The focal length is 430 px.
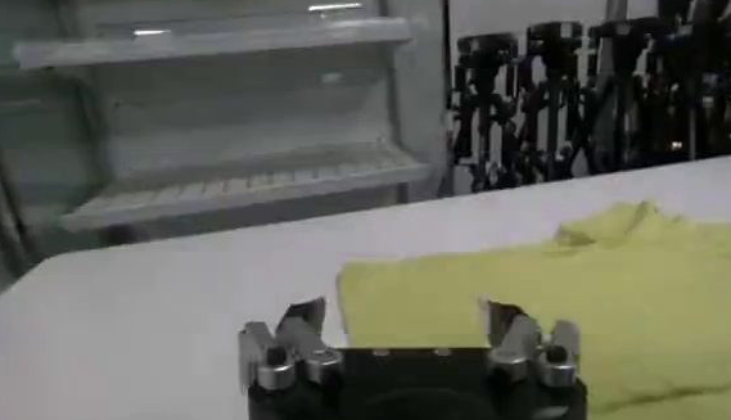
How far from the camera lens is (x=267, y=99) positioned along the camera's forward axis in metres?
1.328

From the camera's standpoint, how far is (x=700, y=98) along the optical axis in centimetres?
136.9

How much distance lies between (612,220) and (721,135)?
1.228 m

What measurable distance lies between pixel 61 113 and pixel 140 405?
105.0 centimetres

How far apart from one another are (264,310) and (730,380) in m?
0.395

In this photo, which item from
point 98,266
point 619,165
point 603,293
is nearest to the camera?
point 603,293

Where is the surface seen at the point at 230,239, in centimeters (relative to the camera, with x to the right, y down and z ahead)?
(-19.9, 4.3, 63.0)

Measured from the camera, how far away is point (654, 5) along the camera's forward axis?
5.692 ft

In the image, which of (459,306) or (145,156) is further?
(145,156)

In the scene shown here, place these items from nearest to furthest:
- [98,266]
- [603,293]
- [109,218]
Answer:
[603,293], [98,266], [109,218]

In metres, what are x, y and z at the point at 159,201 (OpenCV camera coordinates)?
(-0.504, -0.022, 1.045)

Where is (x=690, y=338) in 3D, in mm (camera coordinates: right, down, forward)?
(260, 103, 333)

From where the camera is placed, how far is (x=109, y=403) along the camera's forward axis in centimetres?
34.7

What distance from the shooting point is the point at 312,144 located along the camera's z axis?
1.389 m

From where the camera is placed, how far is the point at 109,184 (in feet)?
4.161

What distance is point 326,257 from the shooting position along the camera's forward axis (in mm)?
546

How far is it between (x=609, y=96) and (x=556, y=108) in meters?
0.255

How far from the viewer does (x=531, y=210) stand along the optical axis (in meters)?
0.597

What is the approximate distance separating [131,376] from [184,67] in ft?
3.593

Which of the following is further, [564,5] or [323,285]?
[564,5]

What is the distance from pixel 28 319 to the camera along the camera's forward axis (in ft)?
1.579

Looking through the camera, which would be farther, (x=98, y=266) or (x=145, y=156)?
(x=145, y=156)

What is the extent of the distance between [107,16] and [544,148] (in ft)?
4.385
